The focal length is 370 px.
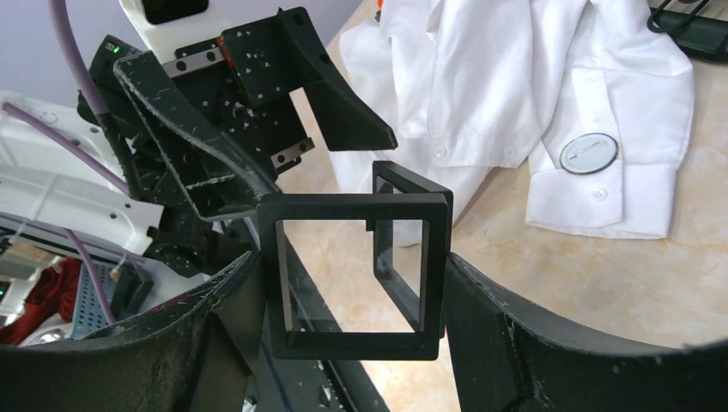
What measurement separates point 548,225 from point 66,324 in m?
0.862

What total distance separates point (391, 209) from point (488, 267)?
0.757ft

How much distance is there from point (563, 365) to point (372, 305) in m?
0.347

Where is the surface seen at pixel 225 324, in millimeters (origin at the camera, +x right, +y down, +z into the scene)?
(-34, 29, 91)

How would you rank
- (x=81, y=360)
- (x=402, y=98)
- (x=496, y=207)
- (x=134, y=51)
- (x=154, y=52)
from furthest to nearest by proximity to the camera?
(x=402, y=98) > (x=496, y=207) > (x=134, y=51) > (x=154, y=52) > (x=81, y=360)

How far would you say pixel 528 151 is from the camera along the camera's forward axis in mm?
340

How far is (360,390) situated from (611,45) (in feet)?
1.283

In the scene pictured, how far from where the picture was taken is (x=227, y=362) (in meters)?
0.095

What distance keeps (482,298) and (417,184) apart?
70 millimetres

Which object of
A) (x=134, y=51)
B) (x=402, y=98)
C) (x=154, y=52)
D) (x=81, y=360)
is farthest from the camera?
(x=402, y=98)

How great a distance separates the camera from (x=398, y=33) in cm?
46.5

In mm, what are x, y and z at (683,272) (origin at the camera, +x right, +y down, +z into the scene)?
(214, 43, 245)

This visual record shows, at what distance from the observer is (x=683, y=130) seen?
27.2 cm

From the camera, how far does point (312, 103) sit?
0.857 ft

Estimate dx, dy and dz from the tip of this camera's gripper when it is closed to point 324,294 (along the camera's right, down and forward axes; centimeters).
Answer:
(-4.3, 8.2, 29.2)

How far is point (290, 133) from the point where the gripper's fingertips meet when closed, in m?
0.155

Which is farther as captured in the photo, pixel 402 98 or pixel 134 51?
pixel 402 98

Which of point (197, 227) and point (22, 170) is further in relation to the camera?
point (197, 227)

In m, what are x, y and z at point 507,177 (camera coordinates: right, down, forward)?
(0.138, -0.030, 0.356)

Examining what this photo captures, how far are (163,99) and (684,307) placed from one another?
34.0 cm

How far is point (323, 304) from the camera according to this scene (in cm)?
44.6

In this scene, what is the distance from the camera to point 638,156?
0.287 metres

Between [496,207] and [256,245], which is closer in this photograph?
[496,207]

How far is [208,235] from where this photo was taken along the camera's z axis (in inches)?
19.48

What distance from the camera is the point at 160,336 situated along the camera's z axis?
0.226 feet

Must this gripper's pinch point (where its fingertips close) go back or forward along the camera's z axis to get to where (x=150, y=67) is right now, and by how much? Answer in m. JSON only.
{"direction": "forward", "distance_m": 0.051}

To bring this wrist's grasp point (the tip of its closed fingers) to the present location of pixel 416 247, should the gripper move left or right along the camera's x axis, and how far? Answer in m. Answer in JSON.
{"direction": "right", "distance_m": 0.025}
